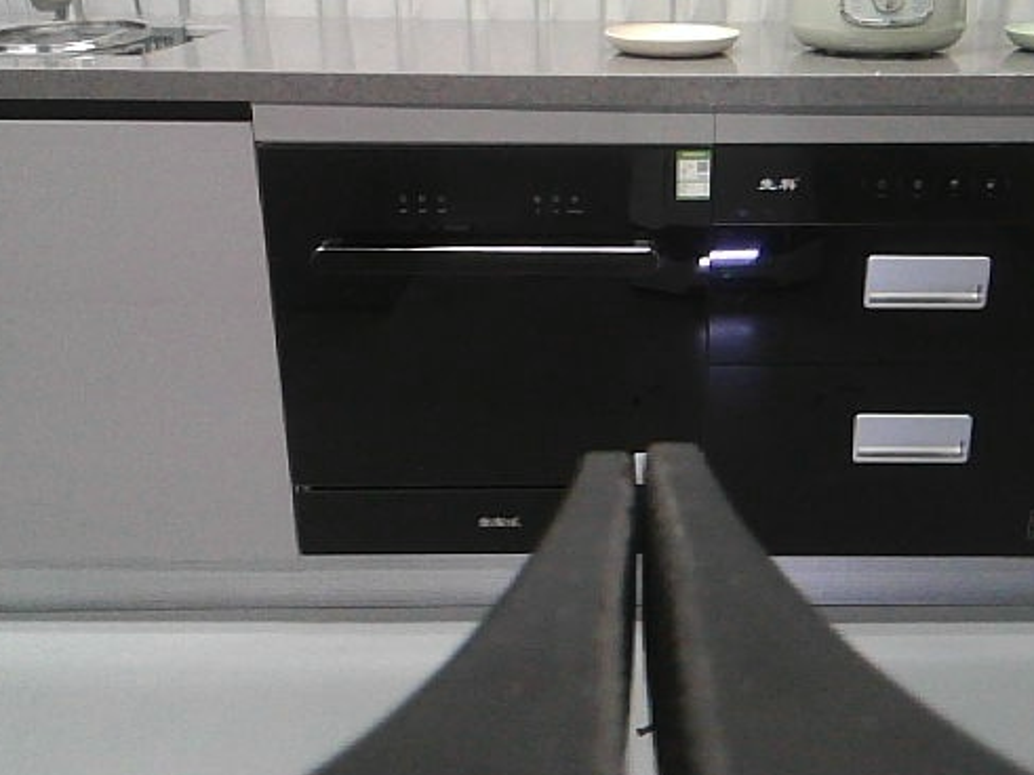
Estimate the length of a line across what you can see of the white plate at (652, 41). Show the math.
Physical size ≈ 17.1 cm
Opposite edges: (609, 41), (733, 41)
Size in the image = 733 − 609 = 124 px
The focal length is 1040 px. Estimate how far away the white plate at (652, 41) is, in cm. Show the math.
Distance = focal length × physical size / size in the image = 1040 × 17.1 / 124 = 143.4 cm
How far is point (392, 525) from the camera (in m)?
1.519
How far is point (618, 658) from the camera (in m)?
0.077
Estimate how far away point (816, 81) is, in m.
1.294
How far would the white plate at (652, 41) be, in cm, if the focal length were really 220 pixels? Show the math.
Distance = focal length × physical size / size in the image = 220 × 17.1 / 124 = 30.3 cm
